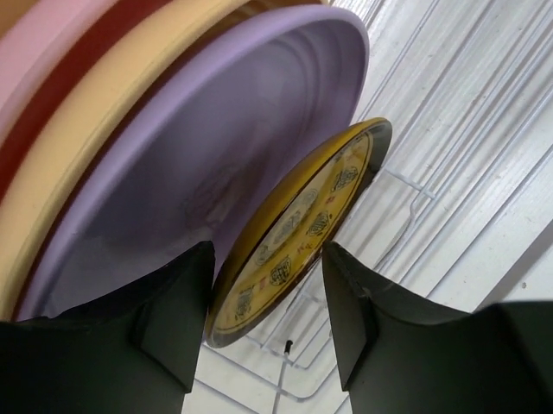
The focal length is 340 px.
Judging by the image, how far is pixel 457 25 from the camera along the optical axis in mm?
222

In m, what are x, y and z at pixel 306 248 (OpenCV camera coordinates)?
(0.020, 0.027, 0.246)

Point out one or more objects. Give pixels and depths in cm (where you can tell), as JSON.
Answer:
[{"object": "mustard-yellow plate", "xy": [305, 211], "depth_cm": 21.7}, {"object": "lavender plate", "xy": [199, 155]}]

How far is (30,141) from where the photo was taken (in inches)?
2.83

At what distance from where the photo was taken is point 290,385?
30.7cm

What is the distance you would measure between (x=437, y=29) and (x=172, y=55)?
21.5 centimetres

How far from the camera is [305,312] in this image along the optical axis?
0.29 meters

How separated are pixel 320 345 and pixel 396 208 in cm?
13.5

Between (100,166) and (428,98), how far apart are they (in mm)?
226

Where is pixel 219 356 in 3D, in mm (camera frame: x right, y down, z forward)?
(-54, 133, 307)

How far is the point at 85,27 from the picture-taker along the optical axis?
0.240 ft

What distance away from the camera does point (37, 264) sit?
0.247 ft

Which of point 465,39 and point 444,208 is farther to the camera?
point 444,208

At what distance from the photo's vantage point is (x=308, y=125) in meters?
0.18

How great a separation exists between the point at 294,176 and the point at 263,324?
195 mm

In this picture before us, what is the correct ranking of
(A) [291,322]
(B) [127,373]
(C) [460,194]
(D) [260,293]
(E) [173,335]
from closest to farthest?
(B) [127,373]
(E) [173,335]
(D) [260,293]
(C) [460,194]
(A) [291,322]

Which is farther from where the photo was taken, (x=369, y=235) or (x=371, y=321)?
(x=369, y=235)

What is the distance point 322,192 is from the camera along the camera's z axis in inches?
8.55
